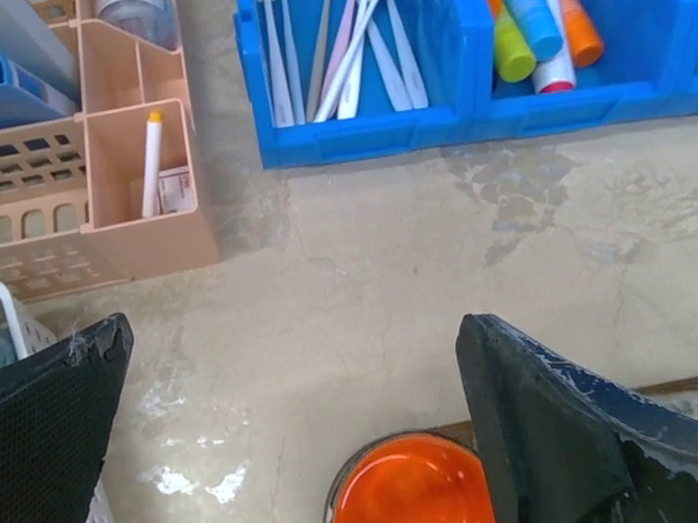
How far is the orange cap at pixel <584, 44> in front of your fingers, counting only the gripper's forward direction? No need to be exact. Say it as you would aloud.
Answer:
thirty-five centimetres
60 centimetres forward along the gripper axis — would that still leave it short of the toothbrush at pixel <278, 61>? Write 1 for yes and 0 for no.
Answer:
0
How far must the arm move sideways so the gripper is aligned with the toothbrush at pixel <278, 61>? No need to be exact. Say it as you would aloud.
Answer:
four centimetres left
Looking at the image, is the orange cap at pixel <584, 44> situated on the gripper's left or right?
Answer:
right
